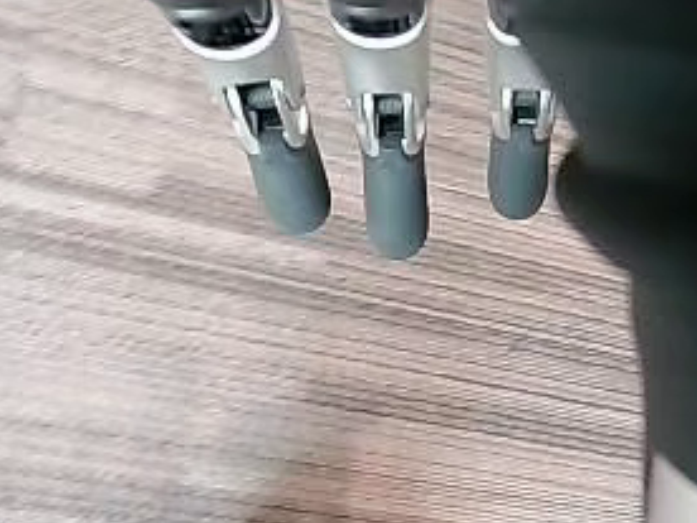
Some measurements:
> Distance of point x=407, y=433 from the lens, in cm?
Approximately 58.3cm.
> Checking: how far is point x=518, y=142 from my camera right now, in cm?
About 17.0cm.
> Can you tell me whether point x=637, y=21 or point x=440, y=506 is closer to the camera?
Point x=637, y=21, by the look of it.
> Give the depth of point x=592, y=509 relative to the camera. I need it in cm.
Around 58.5cm.
